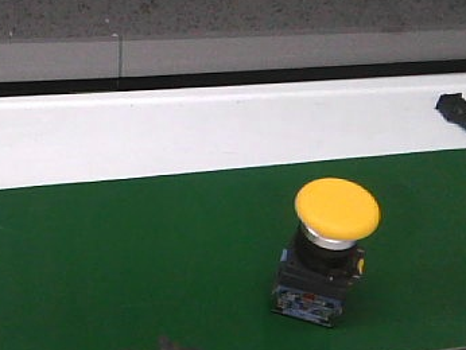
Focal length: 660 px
Input: How wide does the hand have to open to take the yellow mushroom-head push button at pixel (321, 261)? Answer in a sentence.
Output: A grasp on the yellow mushroom-head push button at pixel (321, 261) requires a jaw opening of about 1.4 inches.
Input: Give me the depth of the yellow mushroom-head push button at pixel (321, 261). Answer in a sentence.
Output: In this image, the depth of the yellow mushroom-head push button at pixel (321, 261) is roughly 12.5 inches.
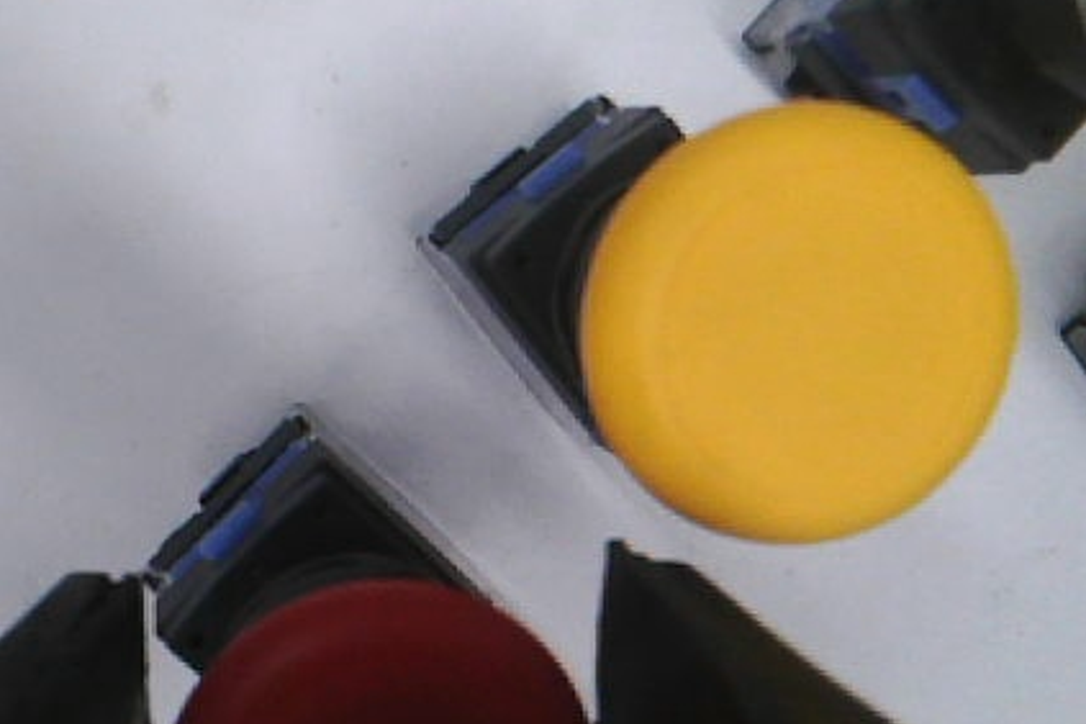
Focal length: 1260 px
Input: How wide does the hand have to open to take the yellow button at pixel (797, 327)? Answer in a sentence.
Output: A grasp on the yellow button at pixel (797, 327) requires a jaw opening of about 1.5 inches.
Input: Give me the depth of the yellow button at pixel (797, 327). Answer in a sentence.
Output: In this image, the depth of the yellow button at pixel (797, 327) is roughly 4.2 inches.
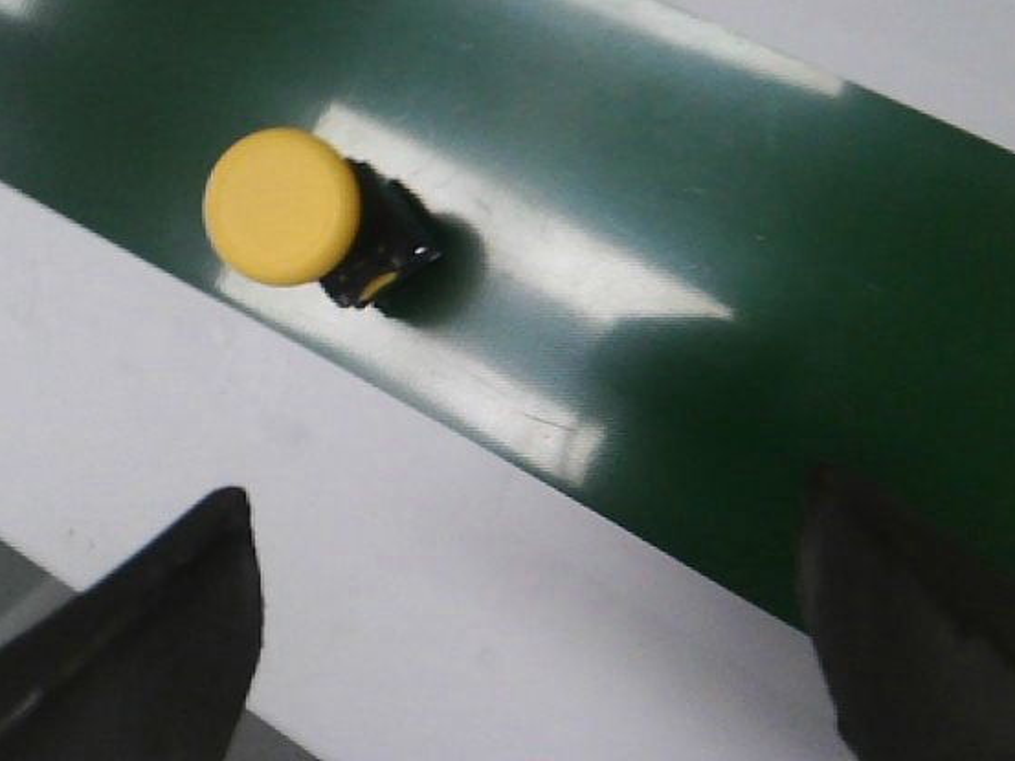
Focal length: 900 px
Input: Give me the depth of the yellow button at pixel (281, 202). Answer in a sentence.
Output: In this image, the depth of the yellow button at pixel (281, 202) is roughly 7.7 inches.
